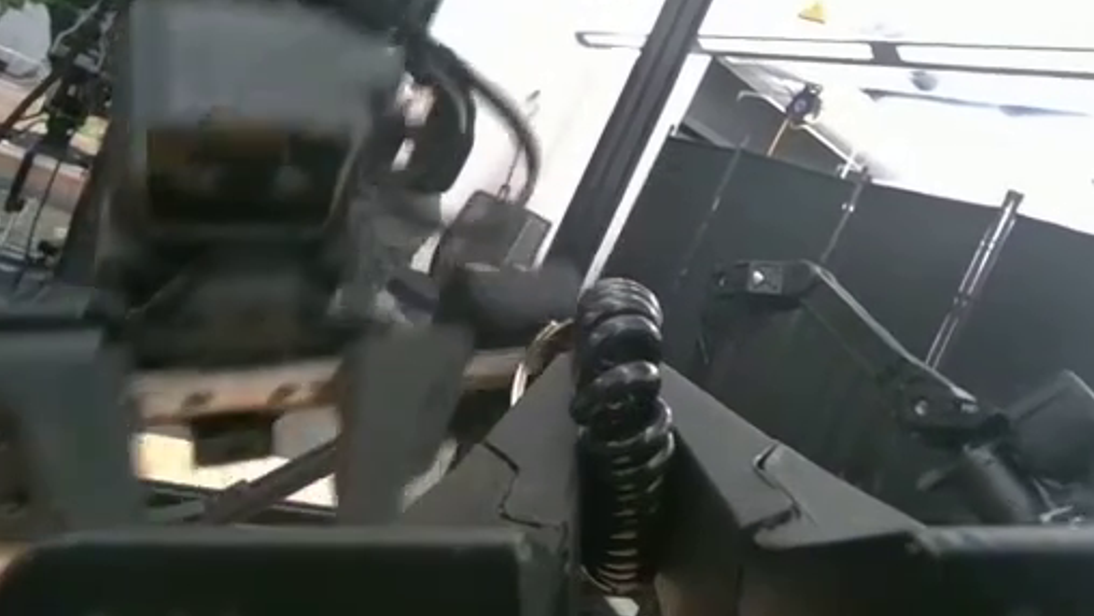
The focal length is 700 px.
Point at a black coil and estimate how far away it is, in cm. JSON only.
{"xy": [621, 412], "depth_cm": 8.1}
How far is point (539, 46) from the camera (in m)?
4.448
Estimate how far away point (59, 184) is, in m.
1.551
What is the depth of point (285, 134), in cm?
15.1
